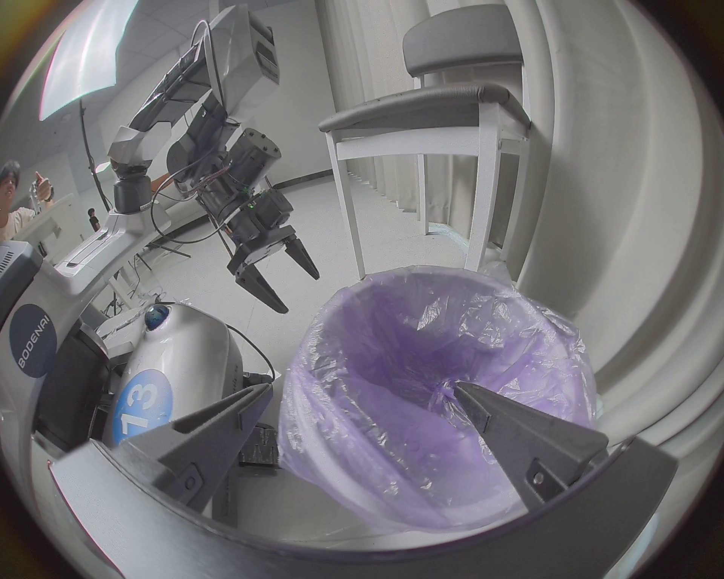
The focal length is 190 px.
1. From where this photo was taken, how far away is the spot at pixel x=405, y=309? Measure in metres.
I'd say 0.223 m.
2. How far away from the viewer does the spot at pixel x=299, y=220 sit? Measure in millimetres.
About 1216 mm from the camera.
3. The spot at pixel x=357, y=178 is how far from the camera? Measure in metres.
Around 1.951 m.
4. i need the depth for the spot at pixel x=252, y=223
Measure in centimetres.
21.4 cm or so.
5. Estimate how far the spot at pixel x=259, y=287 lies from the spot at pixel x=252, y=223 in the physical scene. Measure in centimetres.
roughly 8.0 cm
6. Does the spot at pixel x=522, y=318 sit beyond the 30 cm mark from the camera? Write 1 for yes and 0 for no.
0
